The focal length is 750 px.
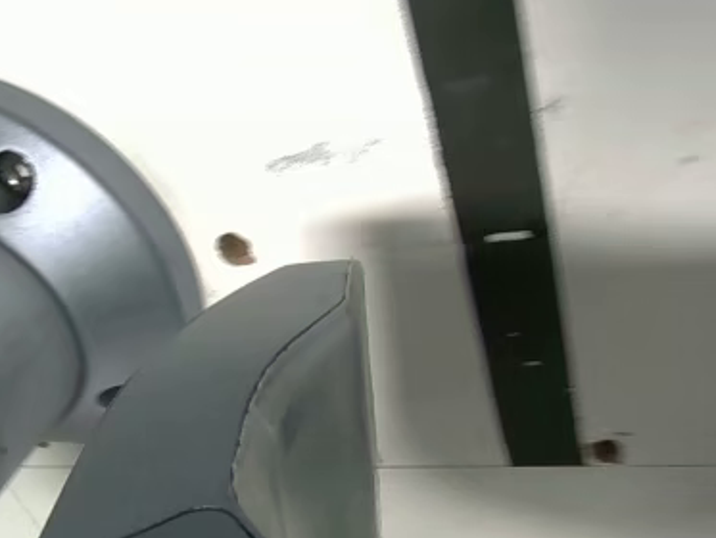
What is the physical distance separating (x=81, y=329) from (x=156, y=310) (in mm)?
17

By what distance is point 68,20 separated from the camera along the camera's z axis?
155 millimetres

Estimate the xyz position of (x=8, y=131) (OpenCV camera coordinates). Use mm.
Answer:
(-73, -28, 159)

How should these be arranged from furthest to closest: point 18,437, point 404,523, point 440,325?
point 404,523
point 440,325
point 18,437

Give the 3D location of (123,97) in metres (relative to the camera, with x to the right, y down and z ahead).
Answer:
(-0.049, -0.036, 0.161)

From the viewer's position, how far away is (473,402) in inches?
7.29

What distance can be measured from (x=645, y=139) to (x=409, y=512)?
12.5 cm

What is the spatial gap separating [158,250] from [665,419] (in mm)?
124

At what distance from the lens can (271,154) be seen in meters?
0.161

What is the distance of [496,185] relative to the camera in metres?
0.153

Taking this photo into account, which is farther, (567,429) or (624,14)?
(567,429)

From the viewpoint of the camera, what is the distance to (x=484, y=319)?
171 mm

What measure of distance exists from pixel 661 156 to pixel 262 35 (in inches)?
3.10

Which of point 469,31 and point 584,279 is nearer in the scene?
point 469,31

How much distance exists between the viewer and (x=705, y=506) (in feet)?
0.610

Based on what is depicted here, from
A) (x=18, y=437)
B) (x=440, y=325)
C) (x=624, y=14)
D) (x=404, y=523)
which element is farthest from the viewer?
(x=404, y=523)

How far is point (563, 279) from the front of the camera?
0.161 m

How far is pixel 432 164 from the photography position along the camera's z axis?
0.153 metres

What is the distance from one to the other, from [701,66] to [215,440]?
0.345 ft

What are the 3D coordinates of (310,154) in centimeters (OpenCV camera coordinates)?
(-1.0, -2.3, 15.9)

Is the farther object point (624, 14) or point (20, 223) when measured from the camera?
point (20, 223)

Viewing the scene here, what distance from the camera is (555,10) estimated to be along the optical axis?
13.3 cm
